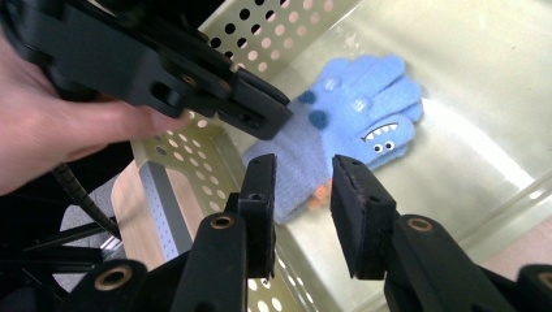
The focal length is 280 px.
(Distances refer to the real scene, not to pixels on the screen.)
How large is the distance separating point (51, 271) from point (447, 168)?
1302 millimetres

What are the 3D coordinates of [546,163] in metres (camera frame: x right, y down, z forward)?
(0.147, 0.004, 0.153)

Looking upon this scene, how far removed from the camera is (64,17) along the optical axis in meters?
0.106

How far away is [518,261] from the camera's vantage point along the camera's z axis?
0.480ft

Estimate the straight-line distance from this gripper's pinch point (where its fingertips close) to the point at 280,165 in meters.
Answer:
0.087

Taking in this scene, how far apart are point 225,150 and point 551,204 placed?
0.748 feet

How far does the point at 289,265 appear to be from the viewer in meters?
0.199

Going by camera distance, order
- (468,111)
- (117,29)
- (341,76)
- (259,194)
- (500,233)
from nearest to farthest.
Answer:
(259,194) → (117,29) → (500,233) → (468,111) → (341,76)

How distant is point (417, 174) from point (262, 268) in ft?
0.474

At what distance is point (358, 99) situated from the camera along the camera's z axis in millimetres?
196

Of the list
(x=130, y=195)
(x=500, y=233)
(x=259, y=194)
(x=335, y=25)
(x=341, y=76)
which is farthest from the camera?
(x=130, y=195)

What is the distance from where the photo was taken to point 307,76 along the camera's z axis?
0.827 ft

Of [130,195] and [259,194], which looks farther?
[130,195]

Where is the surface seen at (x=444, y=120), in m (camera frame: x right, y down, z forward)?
(0.111, -0.023, 0.185)

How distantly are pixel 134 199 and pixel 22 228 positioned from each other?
1.047m

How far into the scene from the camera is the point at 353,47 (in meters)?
0.239

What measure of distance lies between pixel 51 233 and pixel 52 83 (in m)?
1.248

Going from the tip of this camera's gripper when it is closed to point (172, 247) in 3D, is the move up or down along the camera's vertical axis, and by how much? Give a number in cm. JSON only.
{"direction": "down", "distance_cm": 4.4}

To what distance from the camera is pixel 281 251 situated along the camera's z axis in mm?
205

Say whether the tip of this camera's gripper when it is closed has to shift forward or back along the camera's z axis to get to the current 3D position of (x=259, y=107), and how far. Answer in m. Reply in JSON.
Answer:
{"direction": "forward", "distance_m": 0.048}

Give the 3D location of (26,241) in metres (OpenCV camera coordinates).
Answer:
(-0.878, 0.302, 0.992)

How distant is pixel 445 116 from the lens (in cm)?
18.5

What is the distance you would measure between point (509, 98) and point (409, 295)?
168 millimetres

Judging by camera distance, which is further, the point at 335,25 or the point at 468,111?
the point at 335,25

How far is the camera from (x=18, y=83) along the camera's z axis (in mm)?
116

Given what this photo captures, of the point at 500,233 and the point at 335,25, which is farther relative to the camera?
the point at 335,25

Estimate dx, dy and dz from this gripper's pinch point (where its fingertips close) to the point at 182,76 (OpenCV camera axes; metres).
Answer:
(-0.050, -0.042, 0.012)
